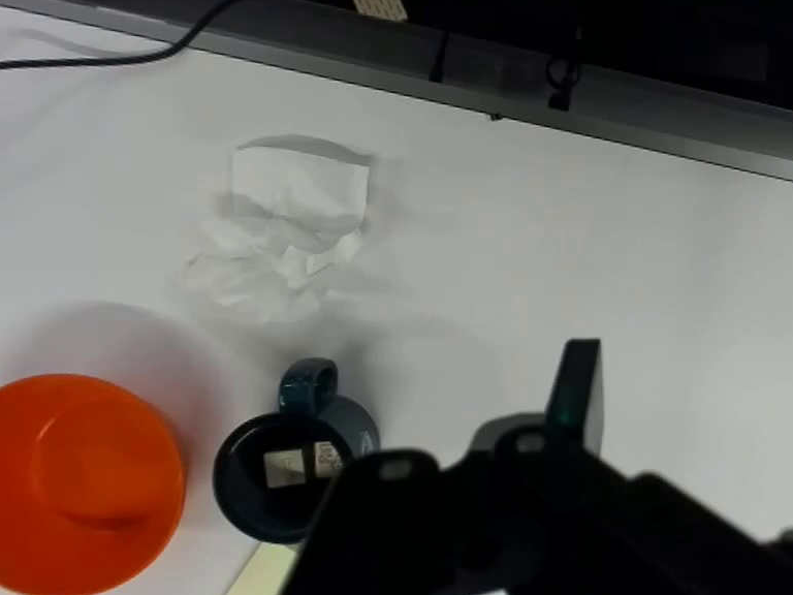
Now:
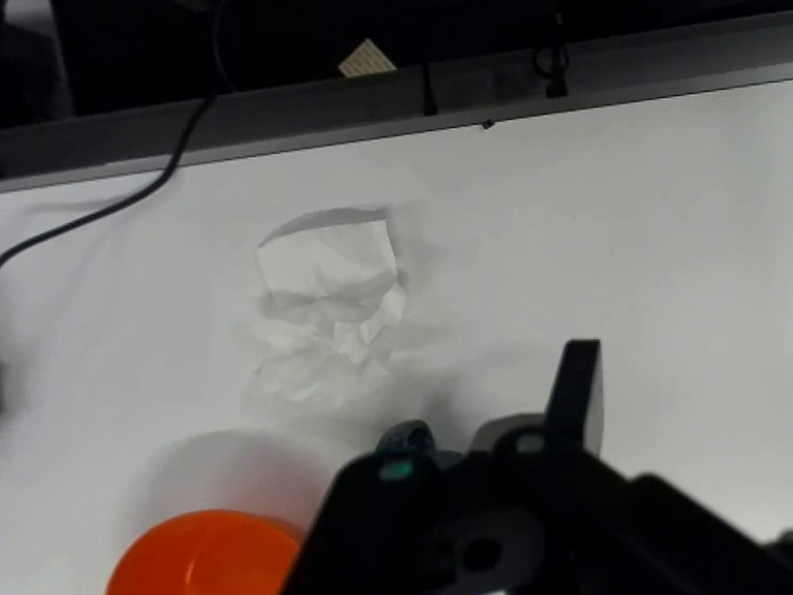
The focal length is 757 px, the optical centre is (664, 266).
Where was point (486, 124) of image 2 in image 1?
[494, 116]
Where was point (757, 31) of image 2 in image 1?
[754, 117]
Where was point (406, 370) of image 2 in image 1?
[335, 310]
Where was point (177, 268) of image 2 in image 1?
[148, 139]
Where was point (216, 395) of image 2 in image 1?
[140, 271]
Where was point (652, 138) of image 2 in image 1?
[636, 183]
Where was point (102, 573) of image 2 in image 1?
out of view
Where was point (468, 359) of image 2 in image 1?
[397, 321]
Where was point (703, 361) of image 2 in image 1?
[612, 394]
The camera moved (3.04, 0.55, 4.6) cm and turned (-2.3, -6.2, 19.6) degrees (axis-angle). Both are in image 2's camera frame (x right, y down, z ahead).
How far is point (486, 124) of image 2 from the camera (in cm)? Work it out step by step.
In image 1: (494, 116)
Lens distortion: small
Corrected for the turn = (494, 116) rotated by (2.3, 6.2, -19.6) degrees = (531, 140)
Disparity in x = 531 − 486 = 45 px
Pixels from centre = 531 − 664 = -133 px
Depth = (focal length × move right − pixels from centre × move ahead) / disparity = (757 × 3.04 − (-133) × 4.6) / 45 = (2301.28 − (-611.8)) / 45 = 2913.08 / 45 = 64.7 cm
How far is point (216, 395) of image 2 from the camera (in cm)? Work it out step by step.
In image 1: (140, 271)
Lens distortion: small
Corrected for the turn = (140, 271) rotated by (2.3, 6.2, -19.6) degrees = (278, 392)
Disparity in x = 278 − 216 = 62 px
Pixels from centre = 278 − 664 = -386 px
Depth = (focal length × move right − pixels from centre × move ahead) / disparity = (757 × 3.04 − (-386) × 4.6) / 62 = (2301.28 − (-1775.6)) / 62 = 4076.88 / 62 = 65.8 cm
